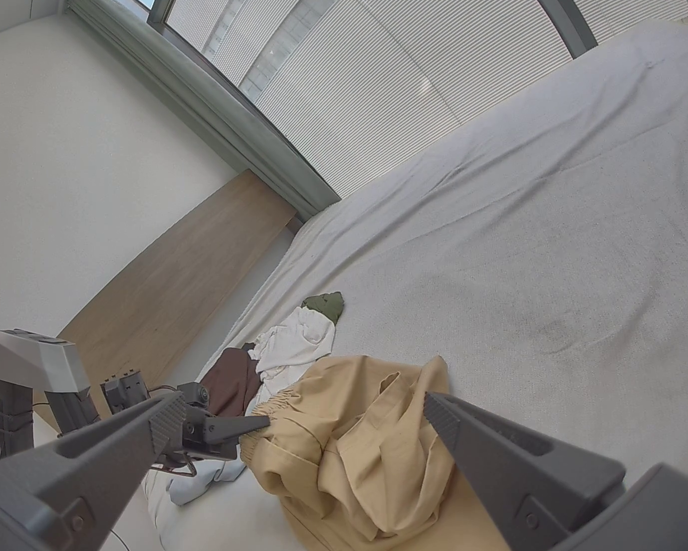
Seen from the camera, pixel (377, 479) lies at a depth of 7.3 in.
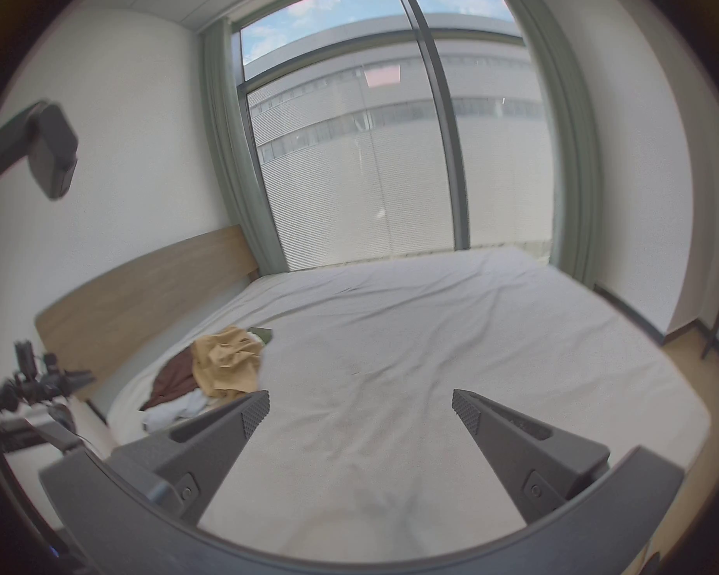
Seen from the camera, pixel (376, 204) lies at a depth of 53.6 in.
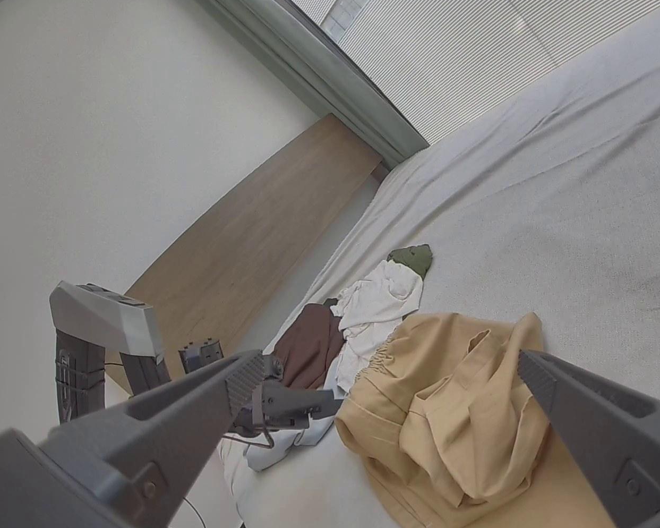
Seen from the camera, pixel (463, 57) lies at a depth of 33.6 in.
